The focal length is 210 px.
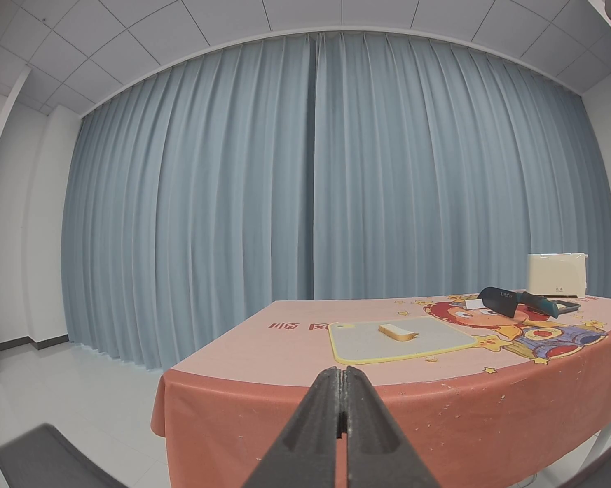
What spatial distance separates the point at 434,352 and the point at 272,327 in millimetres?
342

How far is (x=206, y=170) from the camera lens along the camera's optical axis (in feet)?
4.864

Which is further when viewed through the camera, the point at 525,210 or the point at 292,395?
the point at 525,210

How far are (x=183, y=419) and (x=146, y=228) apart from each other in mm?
1749

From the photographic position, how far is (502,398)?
0.151 meters

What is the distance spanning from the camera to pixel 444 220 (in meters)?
1.186

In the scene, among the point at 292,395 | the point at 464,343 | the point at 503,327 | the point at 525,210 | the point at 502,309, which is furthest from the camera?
the point at 525,210

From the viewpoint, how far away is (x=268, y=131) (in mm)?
1410

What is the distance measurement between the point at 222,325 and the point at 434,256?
1471 mm

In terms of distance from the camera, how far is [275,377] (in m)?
0.251

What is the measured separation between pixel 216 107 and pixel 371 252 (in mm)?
1622

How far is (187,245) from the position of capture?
1456mm

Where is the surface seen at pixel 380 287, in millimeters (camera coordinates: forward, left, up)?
(1220, -449, -261)

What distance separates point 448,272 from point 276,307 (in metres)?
1.098

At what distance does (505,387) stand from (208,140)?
75.40 inches

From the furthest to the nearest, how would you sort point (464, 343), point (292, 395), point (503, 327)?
1. point (503, 327)
2. point (464, 343)
3. point (292, 395)

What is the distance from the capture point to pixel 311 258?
51.15 inches

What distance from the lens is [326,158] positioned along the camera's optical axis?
1.324 m

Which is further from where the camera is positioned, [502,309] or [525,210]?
[525,210]

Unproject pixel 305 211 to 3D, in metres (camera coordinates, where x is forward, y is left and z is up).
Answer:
(1.328, 0.002, 0.202)

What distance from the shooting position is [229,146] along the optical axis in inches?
57.60

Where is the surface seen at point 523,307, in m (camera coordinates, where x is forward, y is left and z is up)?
(0.404, -0.612, -0.170)

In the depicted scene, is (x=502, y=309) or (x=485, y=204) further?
(x=485, y=204)
